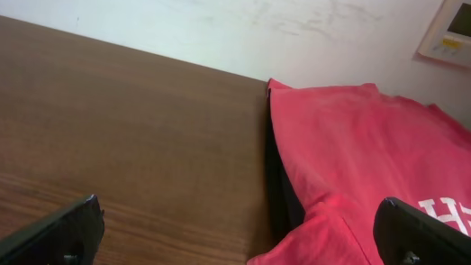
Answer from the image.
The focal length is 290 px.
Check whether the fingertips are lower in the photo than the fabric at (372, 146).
Yes.
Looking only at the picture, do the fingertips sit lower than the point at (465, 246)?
No.
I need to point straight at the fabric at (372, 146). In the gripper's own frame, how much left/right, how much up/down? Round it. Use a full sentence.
The gripper should go 18 cm to the right and 15 cm down.
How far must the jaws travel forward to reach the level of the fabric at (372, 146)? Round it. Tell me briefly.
27 cm.
